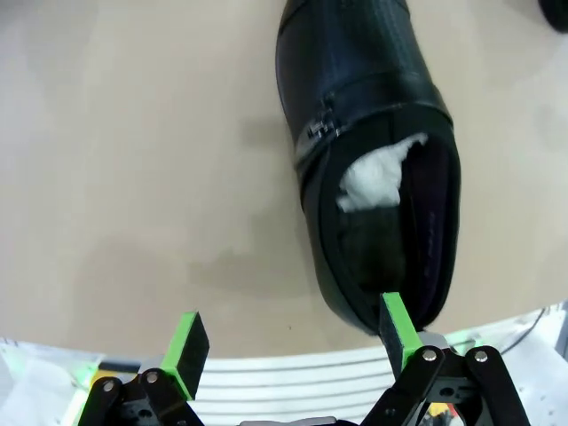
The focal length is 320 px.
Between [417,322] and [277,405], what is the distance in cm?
35.9

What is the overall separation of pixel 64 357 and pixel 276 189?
17.73 inches

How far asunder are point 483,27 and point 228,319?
33.1 centimetres

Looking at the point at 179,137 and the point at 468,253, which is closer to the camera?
the point at 179,137

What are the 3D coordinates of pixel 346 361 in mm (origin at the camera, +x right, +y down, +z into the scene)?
(86, 202, 420)

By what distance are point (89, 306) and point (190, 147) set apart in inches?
6.51

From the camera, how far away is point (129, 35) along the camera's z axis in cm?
19.2

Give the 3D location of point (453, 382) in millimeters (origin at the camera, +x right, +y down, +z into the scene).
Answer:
(53, 51, 82)

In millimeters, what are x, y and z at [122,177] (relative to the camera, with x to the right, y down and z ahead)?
(-121, -30, 217)

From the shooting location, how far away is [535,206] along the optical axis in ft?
0.807

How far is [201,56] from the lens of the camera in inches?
7.94

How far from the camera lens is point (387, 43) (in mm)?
150

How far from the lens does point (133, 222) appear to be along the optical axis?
0.224 m

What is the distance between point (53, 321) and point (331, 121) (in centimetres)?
29.6

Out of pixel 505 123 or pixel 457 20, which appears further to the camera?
pixel 505 123

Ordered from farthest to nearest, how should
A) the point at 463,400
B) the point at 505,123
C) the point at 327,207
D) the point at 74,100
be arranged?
the point at 505,123 → the point at 74,100 → the point at 327,207 → the point at 463,400

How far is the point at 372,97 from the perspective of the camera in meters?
0.138

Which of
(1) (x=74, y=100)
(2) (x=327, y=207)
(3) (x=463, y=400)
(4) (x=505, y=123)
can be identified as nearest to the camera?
(3) (x=463, y=400)

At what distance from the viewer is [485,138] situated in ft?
0.749

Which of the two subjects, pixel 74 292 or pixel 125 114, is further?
pixel 74 292

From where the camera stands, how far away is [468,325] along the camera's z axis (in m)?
0.268

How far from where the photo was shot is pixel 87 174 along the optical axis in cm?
21.4

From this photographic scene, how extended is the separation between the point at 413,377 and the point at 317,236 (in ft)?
0.291
